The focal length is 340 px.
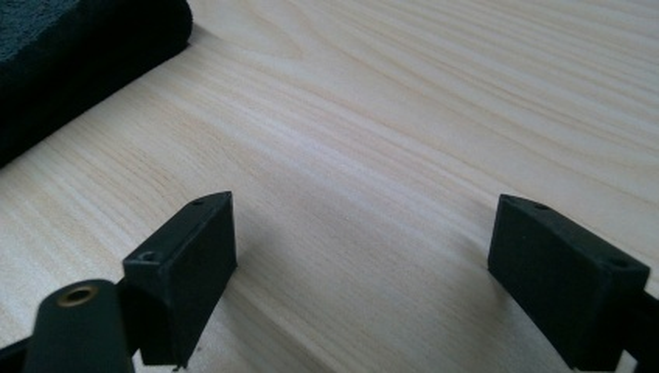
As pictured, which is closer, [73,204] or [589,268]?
[589,268]

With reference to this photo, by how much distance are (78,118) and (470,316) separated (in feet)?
0.508

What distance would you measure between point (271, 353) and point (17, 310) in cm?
7.3

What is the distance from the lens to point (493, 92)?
0.452 ft

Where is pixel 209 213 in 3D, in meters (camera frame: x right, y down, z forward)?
(-0.027, 0.006, 0.075)

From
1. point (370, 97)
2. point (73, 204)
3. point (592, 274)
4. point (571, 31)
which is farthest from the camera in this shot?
point (571, 31)

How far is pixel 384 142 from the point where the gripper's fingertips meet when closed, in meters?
0.030

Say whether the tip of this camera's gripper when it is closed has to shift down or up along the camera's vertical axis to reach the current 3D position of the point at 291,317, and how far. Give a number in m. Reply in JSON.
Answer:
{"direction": "down", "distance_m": 0.028}

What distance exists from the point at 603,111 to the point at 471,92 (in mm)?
52

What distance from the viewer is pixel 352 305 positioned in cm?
9.6

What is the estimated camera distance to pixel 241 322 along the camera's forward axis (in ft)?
0.307

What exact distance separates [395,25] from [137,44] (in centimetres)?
11.4

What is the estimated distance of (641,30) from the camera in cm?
15.8

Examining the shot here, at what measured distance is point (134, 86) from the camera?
0.139 metres

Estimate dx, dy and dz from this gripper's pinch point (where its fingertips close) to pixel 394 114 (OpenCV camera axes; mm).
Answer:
(17, -37, 19)

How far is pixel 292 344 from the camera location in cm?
9.1

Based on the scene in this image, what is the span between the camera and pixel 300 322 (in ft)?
0.307

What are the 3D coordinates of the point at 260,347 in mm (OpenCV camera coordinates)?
(-18, 43, 90)

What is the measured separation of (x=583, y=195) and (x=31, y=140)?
0.198 m

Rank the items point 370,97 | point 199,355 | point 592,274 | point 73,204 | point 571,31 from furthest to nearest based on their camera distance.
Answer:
point 571,31 > point 370,97 > point 73,204 > point 199,355 > point 592,274

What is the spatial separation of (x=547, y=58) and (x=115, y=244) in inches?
7.30

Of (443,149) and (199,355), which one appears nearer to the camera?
(199,355)

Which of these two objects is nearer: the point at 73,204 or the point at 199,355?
the point at 199,355

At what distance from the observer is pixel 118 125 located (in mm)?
129

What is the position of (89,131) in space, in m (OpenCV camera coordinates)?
(-0.090, -0.021, 0.127)

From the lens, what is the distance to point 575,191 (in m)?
0.115

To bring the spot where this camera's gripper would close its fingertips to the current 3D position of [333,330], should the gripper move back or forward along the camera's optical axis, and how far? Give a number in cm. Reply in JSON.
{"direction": "back", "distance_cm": 2.0}
